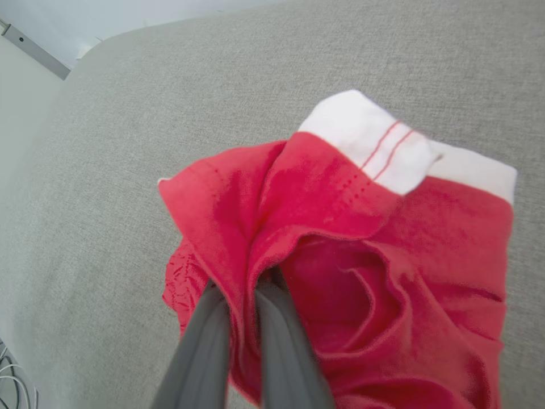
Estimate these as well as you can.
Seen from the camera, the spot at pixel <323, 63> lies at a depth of 220 mm.
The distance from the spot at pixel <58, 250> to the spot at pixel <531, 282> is 353 mm.
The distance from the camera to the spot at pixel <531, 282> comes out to 126 mm.
